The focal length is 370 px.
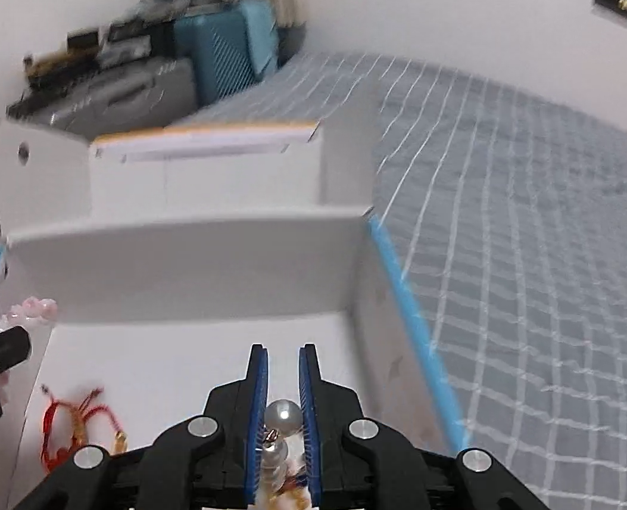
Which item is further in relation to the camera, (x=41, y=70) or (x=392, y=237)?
(x=41, y=70)

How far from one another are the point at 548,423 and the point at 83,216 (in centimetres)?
60.4

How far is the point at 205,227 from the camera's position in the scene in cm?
28.0

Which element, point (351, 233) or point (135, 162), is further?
point (135, 162)

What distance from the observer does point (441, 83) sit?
961 millimetres

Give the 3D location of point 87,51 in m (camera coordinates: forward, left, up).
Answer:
(0.663, 0.535, 0.502)

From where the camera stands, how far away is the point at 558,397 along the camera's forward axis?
289mm

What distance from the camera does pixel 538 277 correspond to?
16.69 inches

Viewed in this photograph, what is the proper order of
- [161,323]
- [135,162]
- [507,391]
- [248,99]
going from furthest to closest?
[248,99] → [135,162] → [161,323] → [507,391]

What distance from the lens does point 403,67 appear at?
3.348 ft

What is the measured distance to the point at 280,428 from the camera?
0.106 m

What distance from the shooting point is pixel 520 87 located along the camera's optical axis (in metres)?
0.943

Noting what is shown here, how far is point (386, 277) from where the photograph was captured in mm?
255

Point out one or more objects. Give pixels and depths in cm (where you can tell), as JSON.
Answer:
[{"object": "pearl strand", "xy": [281, 417]}, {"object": "grey checked cover", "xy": [575, 296], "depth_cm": 39.8}]

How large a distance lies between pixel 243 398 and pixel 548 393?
346 millimetres

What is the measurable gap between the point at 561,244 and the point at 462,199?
18.7cm

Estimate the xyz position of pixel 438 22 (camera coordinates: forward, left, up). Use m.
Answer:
(0.943, -0.406, 0.733)

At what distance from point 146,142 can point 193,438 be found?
493mm
